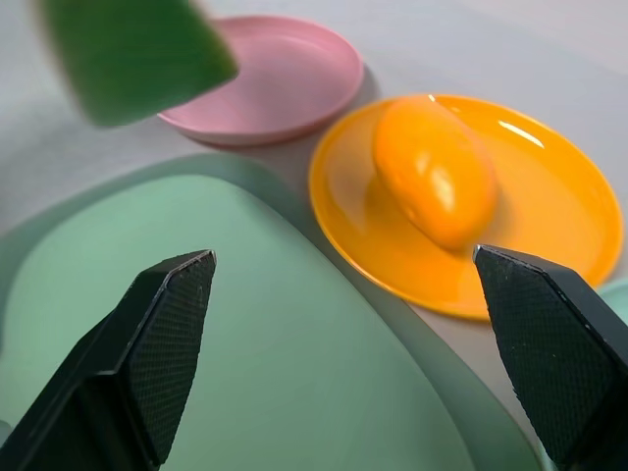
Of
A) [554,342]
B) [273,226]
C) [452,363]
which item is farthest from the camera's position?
[273,226]

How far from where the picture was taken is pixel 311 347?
0.669ft

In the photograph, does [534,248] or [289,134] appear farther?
[289,134]

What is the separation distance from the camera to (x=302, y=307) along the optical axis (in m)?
0.217

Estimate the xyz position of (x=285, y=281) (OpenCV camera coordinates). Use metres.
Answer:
(-0.014, 0.027, 0.227)

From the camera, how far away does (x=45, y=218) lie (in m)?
0.264

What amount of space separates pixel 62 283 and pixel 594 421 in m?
0.257

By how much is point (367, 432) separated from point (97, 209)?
220 mm

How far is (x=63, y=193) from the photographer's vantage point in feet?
0.914

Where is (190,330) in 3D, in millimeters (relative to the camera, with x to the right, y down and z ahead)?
(-25, 20, 83)

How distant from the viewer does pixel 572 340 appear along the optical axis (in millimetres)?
66

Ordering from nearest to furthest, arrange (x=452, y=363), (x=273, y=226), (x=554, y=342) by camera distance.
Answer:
(x=554, y=342)
(x=452, y=363)
(x=273, y=226)

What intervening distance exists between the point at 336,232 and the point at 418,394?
0.328 feet

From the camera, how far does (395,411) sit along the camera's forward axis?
18.3 cm

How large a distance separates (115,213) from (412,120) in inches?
8.01

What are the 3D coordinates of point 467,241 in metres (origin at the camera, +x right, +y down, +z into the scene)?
(0.091, 0.004, 0.221)

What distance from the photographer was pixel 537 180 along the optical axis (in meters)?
0.265

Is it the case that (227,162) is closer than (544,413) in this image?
No

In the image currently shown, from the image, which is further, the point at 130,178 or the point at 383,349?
the point at 130,178

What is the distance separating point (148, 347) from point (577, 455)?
74 mm

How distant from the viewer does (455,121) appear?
236mm

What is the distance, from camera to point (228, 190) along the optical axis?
0.271 metres
